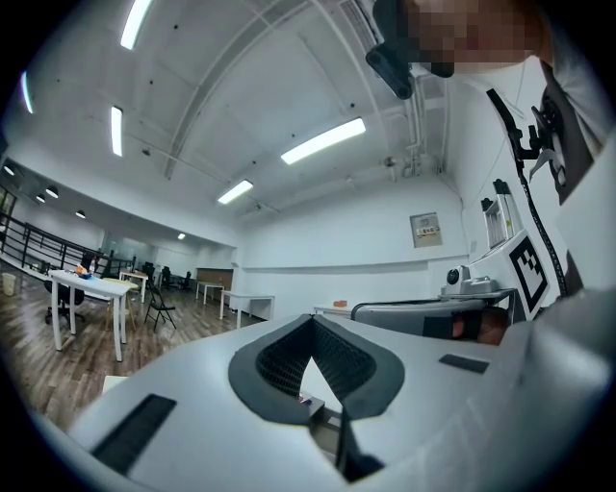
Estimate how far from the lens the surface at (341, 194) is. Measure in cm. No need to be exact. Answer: 306cm
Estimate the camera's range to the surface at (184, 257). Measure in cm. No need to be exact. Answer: 504cm
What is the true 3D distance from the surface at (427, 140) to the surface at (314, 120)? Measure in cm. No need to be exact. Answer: 181cm
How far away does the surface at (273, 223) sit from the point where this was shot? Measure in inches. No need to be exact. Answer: 160in
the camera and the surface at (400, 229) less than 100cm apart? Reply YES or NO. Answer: NO
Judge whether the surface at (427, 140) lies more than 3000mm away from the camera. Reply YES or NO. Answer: NO
